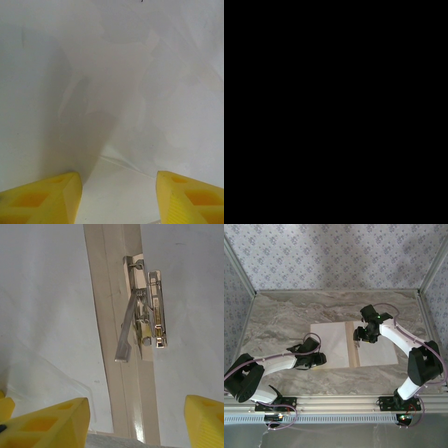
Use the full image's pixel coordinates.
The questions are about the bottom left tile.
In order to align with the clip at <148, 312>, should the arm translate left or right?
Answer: I'm going with right.
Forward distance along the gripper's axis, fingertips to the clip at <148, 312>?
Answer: The clip at <148, 312>: 0.098 m.
